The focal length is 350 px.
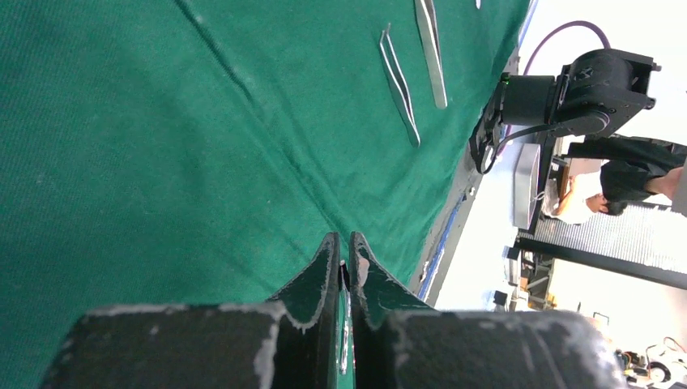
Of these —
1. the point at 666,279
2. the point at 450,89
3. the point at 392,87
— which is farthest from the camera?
the point at 666,279

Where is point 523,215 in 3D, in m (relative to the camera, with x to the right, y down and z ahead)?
(0.387, 0.044, 0.774)

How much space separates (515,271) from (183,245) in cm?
86.1

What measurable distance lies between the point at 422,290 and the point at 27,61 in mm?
336

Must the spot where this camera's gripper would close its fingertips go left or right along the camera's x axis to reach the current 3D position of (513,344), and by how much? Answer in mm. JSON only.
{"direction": "right", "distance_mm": 17}

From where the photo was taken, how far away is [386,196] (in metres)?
0.254

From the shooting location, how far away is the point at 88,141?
97 mm

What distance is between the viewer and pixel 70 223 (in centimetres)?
9.7

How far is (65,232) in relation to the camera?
0.317 feet

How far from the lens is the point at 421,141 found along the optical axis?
0.286 metres

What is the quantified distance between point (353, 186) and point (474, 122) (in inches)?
9.16

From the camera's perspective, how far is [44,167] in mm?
90

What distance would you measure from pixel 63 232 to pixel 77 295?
2.0 cm

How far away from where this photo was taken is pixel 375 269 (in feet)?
0.332

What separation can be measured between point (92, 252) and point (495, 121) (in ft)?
1.436

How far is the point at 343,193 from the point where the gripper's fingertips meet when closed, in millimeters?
61

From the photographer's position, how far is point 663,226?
11.755 feet

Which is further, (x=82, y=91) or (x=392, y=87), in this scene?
(x=392, y=87)

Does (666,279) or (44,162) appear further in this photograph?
(666,279)

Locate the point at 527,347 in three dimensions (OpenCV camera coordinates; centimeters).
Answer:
(1.6, 1.4, 3.1)

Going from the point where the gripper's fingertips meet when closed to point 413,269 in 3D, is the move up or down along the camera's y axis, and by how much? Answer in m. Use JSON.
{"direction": "down", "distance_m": 0.050}

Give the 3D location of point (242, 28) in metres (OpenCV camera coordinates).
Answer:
(-0.040, -0.063, 0.131)

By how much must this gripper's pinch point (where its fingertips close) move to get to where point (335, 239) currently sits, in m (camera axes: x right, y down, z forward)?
(-0.003, -0.002, -0.016)

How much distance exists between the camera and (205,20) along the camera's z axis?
118 millimetres

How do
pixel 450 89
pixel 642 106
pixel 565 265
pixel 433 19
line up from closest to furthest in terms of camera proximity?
pixel 433 19 → pixel 450 89 → pixel 642 106 → pixel 565 265

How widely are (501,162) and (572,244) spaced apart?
13.288 feet
